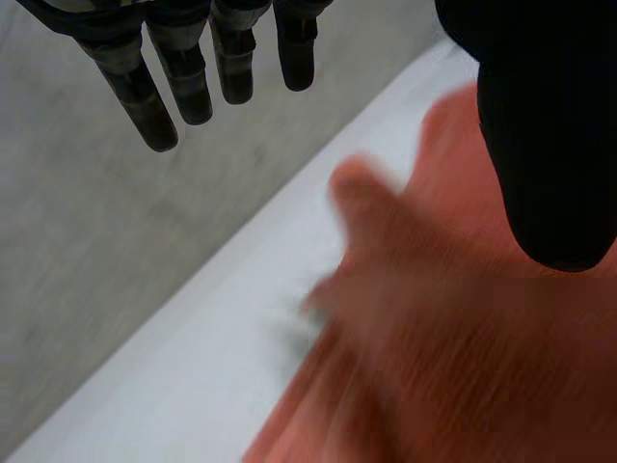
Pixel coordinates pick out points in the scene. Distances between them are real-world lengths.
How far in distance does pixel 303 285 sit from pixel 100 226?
0.39 m

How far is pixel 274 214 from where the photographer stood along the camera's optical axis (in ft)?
1.82

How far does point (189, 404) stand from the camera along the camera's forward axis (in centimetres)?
26.9

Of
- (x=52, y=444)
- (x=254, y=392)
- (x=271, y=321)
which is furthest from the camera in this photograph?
(x=52, y=444)

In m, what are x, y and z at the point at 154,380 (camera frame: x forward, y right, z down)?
(0.349, -0.143, 0.135)

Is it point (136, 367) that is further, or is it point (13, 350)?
point (13, 350)

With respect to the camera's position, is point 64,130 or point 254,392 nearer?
point 254,392

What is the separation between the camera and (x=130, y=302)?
0.56m

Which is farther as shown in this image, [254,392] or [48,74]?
[48,74]

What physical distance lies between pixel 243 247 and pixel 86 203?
0.778 ft

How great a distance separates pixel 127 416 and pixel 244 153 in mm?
438

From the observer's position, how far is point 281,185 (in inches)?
26.54

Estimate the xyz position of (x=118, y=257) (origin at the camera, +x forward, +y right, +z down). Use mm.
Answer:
(556, -283, 33)

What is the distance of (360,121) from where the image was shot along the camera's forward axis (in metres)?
0.68

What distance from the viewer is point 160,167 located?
1.911ft

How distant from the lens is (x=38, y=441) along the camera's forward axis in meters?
0.46

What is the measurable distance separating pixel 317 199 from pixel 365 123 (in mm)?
232

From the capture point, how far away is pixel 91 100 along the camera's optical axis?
0.54m

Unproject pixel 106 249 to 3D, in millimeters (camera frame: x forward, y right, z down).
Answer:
(549, -296, 21)

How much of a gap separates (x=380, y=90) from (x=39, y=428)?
80.2 centimetres

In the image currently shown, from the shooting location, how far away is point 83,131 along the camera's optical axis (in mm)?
535

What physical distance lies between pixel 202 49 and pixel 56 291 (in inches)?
16.85

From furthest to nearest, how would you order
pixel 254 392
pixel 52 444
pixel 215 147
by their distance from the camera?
pixel 215 147
pixel 52 444
pixel 254 392
